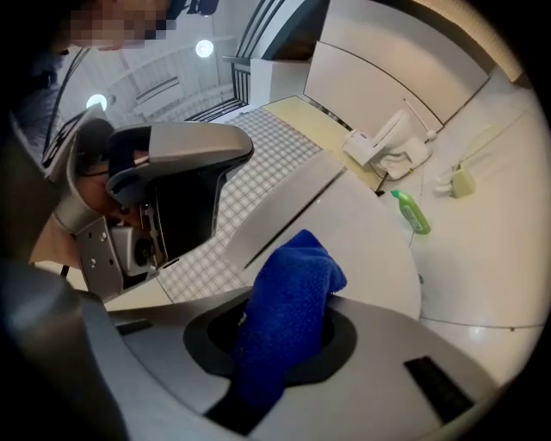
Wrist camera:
distance the point at (187,271) and the blue cloth at (288,311)
Answer: 1.004 m
The point at (379,168) to the point at (218,114), how far?
Answer: 3.112 m
What margin of depth does the point at (170,282) have over the blue cloth at (288,311)?
Answer: 0.692 m
What is the direct line distance between the point at (289,127) and the point at (170,282)?
Answer: 1.828 m
